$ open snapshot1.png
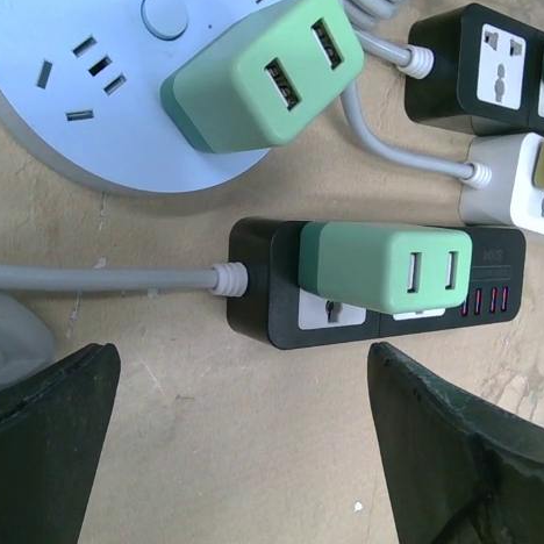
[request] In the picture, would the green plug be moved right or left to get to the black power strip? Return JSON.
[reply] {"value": "left"}
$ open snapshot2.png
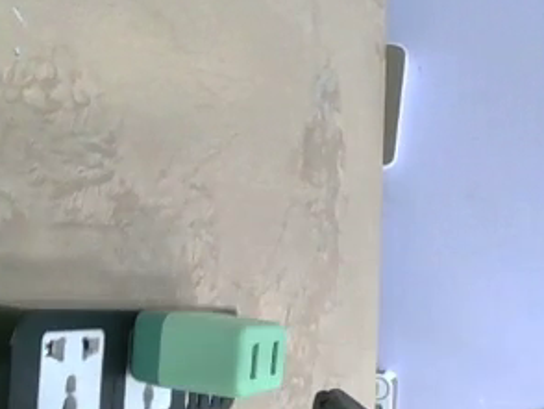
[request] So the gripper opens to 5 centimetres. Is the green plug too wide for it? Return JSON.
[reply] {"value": false}
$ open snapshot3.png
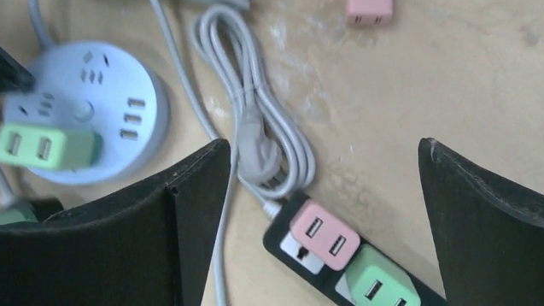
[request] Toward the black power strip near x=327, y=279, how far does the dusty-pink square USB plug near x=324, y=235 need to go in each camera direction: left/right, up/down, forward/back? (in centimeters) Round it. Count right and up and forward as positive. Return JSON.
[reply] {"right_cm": 0, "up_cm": -4, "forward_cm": 4}
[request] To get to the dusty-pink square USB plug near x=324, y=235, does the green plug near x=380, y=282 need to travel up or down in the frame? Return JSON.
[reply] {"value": "up"}
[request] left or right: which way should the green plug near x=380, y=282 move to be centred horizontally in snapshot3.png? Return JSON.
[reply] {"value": "left"}
